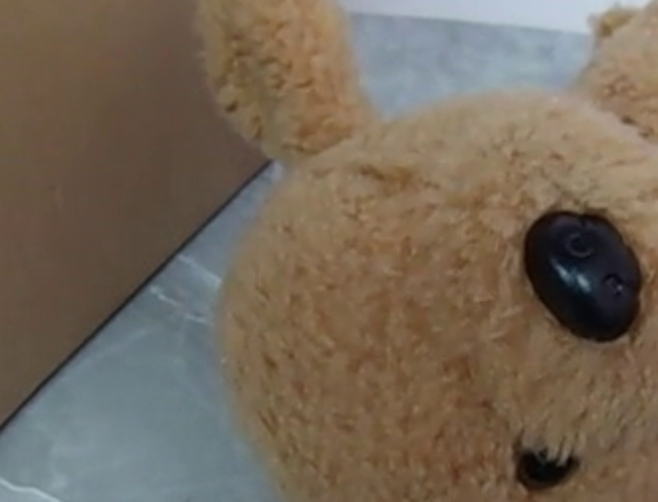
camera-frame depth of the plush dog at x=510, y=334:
13 centimeters
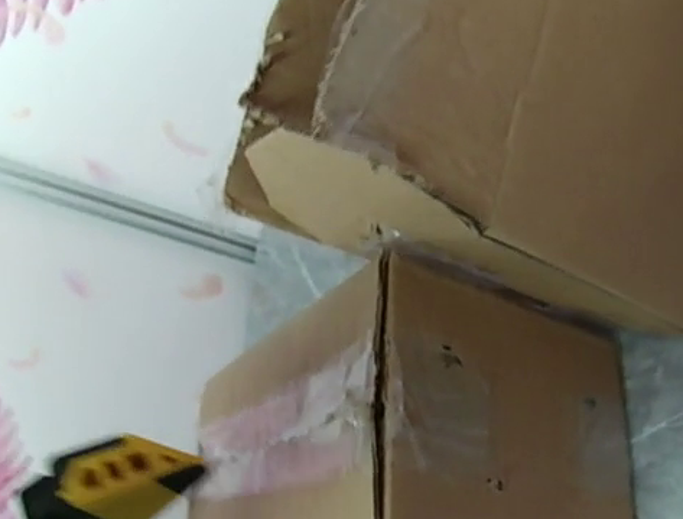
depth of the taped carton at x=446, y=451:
22 centimeters
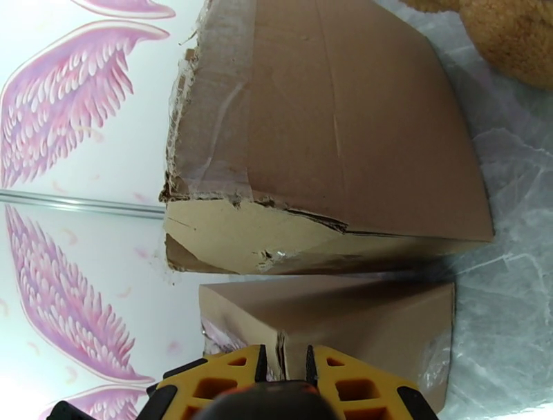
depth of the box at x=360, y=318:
15 centimeters
